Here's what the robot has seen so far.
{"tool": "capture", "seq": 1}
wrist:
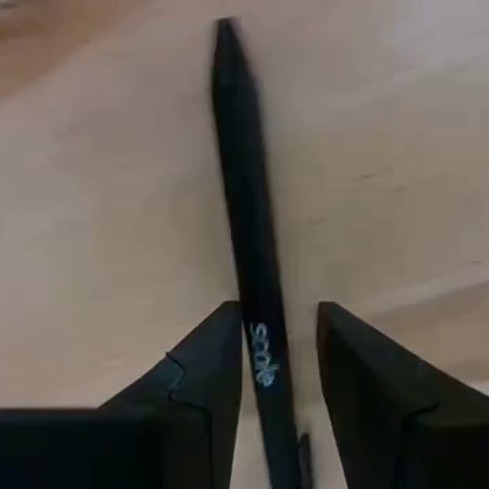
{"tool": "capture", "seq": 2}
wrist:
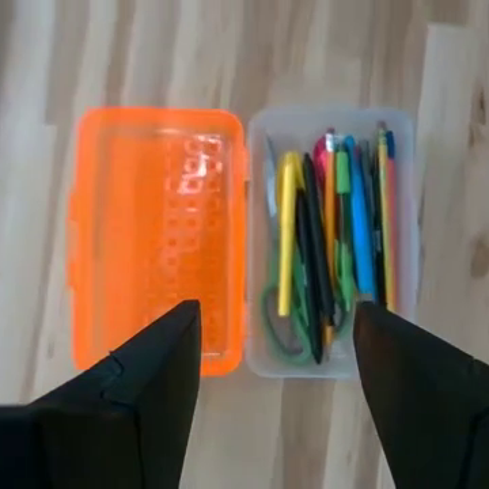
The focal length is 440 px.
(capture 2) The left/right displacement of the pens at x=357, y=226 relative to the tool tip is eighty millimetres right.
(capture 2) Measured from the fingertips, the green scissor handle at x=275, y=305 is two hundred fifty-nine millimetres away.
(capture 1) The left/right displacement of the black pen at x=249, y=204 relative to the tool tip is nine millimetres left.
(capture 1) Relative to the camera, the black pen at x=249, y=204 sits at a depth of ninety-eight millimetres.
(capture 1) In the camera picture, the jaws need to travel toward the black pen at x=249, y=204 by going up.
